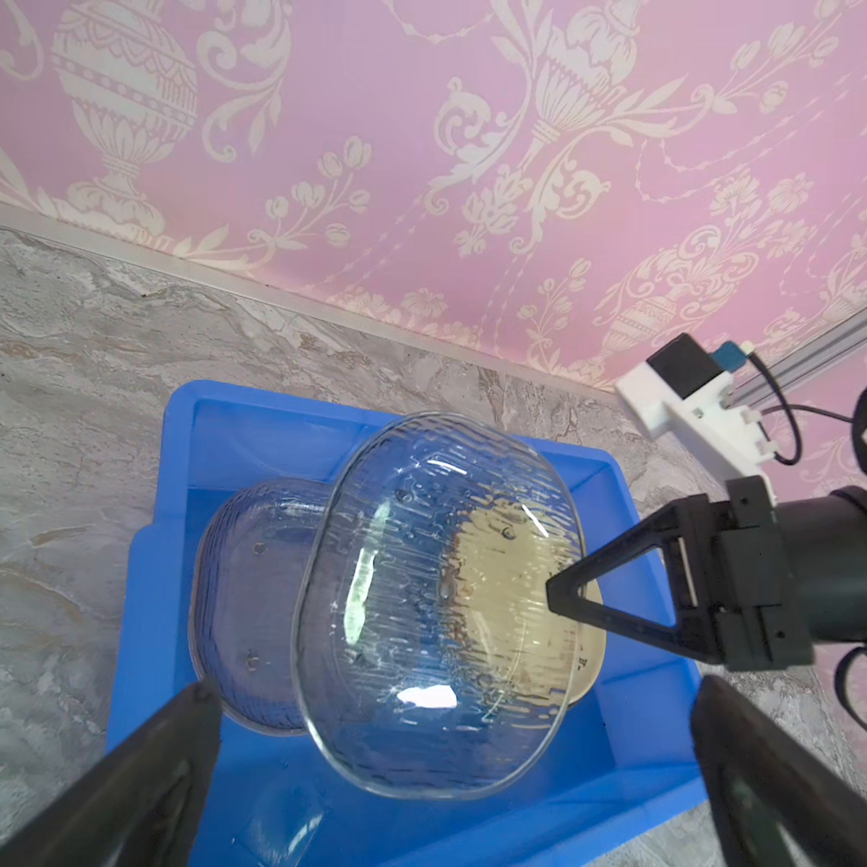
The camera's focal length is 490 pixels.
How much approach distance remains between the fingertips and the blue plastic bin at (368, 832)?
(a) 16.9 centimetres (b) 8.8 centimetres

(b)

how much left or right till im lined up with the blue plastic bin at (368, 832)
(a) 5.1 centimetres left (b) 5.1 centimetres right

(a)

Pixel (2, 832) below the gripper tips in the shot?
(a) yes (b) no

(a)

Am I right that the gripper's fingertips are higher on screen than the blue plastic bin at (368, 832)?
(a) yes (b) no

(a)

